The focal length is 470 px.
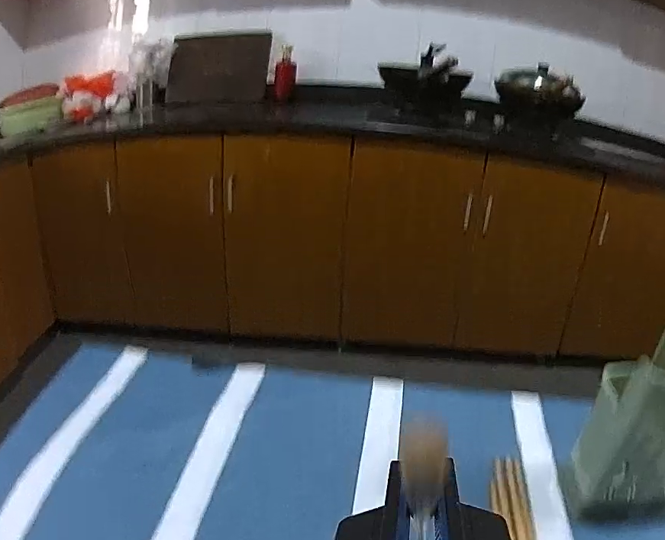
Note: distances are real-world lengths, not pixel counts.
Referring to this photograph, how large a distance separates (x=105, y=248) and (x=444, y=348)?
4.004 feet

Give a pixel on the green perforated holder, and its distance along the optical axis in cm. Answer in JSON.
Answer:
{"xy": [661, 434], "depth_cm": 22.9}

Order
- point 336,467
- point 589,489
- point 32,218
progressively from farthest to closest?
point 32,218, point 336,467, point 589,489

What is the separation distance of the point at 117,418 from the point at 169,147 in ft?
3.735

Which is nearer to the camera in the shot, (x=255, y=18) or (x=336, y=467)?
(x=336, y=467)

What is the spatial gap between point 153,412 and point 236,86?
1621 millimetres

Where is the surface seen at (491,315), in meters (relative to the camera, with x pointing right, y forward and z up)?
(0.511, 1.457, -0.142)

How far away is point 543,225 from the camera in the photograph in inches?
51.79

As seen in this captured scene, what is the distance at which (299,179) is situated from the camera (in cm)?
135.0

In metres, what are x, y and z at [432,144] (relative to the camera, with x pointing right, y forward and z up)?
(0.266, 1.272, 0.357)

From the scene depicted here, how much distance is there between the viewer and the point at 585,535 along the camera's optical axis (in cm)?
25.9

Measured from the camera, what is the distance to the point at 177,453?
33.5cm

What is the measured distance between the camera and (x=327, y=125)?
4.205ft

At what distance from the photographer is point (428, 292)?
1449 mm

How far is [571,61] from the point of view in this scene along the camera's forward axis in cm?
159.0

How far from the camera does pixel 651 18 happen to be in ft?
4.739

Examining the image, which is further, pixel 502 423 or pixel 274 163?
pixel 274 163

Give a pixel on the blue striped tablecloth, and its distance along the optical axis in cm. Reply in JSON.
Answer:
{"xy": [119, 510], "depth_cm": 27.9}

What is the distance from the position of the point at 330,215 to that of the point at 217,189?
0.351m
